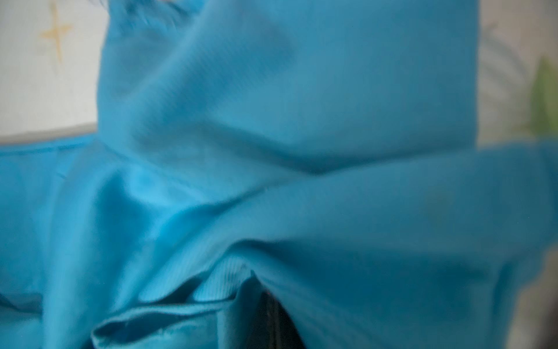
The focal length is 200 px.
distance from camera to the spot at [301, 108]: 8.1 centimeters
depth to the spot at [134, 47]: 10.0 centimeters
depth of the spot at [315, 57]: 8.1 centimeters
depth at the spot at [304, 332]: 7.1 centimeters
